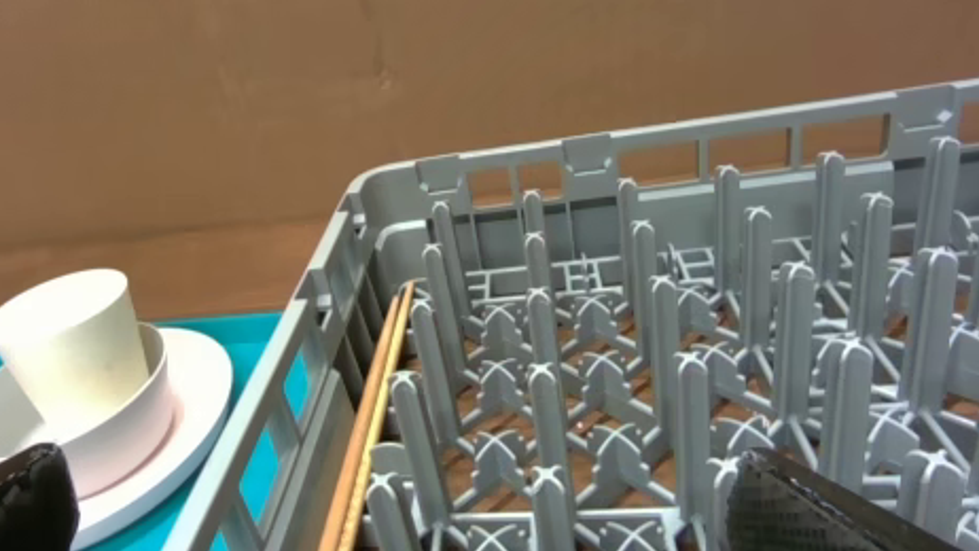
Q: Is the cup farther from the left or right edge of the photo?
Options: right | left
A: right
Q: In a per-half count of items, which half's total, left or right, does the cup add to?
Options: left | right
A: left
